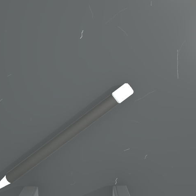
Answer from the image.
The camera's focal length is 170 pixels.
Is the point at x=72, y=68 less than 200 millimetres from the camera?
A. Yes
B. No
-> A. Yes
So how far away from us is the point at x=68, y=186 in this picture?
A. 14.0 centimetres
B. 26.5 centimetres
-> A. 14.0 centimetres
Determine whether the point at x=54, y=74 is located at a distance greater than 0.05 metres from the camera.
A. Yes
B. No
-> A. Yes
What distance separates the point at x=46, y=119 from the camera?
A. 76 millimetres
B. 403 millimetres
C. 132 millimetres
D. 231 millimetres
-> C. 132 millimetres
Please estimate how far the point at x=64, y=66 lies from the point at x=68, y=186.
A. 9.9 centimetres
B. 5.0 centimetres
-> A. 9.9 centimetres
